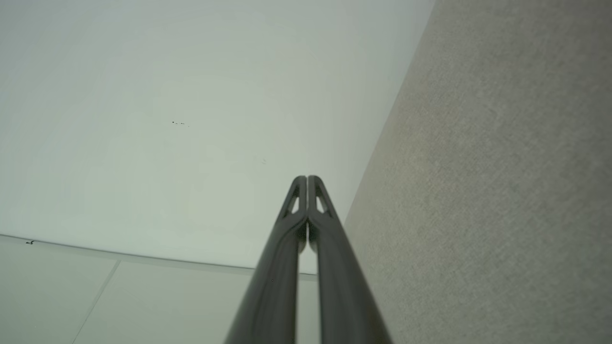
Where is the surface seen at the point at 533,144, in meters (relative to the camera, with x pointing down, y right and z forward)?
(-0.015, 0.148, 0.144)

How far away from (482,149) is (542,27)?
0.089 metres

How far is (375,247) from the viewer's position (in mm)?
354

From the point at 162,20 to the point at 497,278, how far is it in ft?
2.332

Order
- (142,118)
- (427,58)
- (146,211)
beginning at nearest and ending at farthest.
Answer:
(427,58) → (142,118) → (146,211)

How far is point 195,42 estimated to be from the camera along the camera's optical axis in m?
0.540

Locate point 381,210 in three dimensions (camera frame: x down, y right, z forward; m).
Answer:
(0.065, 0.118, 0.354)

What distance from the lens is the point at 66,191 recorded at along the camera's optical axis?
0.845 metres

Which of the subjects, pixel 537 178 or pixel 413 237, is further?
pixel 413 237

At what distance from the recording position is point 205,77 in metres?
0.585

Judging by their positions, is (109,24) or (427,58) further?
(109,24)

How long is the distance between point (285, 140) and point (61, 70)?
2.050 ft

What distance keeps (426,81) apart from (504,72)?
0.396 feet

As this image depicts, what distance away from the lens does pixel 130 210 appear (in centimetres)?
89.0

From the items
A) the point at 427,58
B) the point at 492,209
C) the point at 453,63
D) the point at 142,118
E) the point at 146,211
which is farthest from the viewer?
the point at 146,211

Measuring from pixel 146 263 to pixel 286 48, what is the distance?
96.6 centimetres

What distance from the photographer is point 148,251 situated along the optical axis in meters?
1.037

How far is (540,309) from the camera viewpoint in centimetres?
12.7

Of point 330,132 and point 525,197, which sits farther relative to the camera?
point 330,132

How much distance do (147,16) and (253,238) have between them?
788 mm

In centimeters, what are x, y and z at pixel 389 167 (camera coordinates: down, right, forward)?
(-0.1, 13.0, 35.6)

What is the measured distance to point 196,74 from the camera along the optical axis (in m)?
0.583

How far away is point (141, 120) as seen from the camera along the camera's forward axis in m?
0.662
